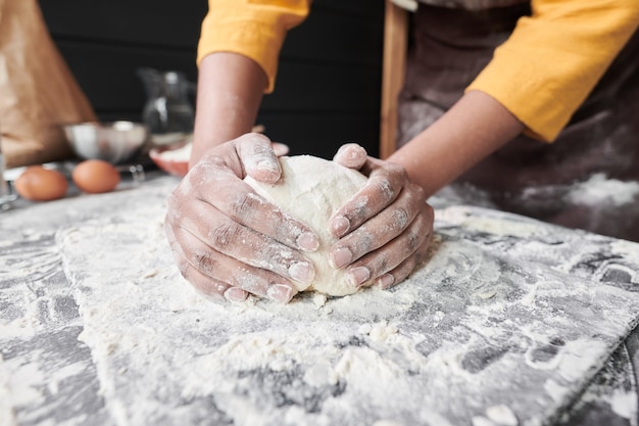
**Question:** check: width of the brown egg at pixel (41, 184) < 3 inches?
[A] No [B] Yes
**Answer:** B

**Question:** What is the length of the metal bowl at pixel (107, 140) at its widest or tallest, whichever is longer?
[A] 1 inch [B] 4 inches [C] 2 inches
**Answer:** B

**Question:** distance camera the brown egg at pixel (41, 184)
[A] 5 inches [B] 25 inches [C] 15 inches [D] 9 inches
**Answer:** B

